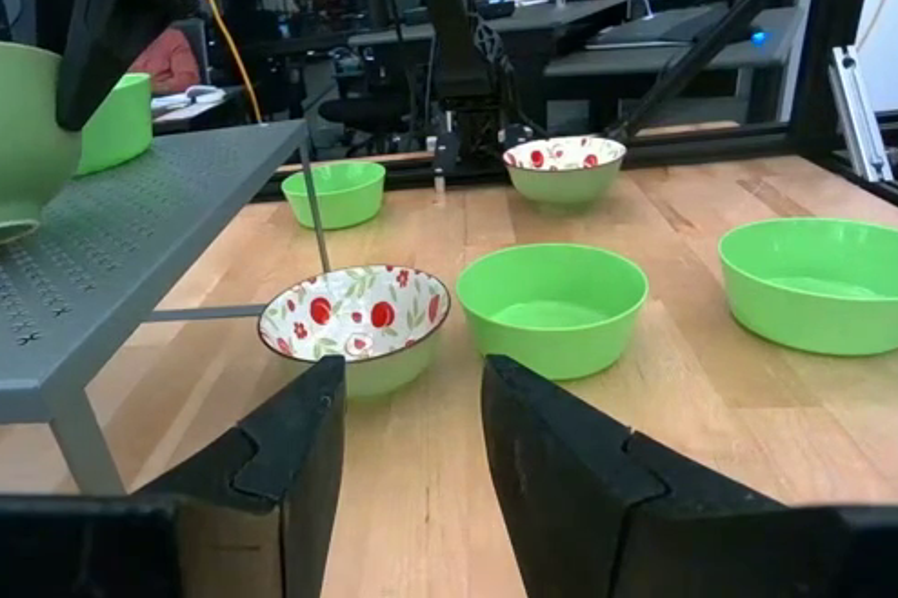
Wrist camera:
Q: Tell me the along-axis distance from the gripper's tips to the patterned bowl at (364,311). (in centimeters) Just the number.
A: 29.7
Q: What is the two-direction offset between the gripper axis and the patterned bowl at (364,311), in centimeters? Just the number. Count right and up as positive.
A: [-1.0, -11.2]
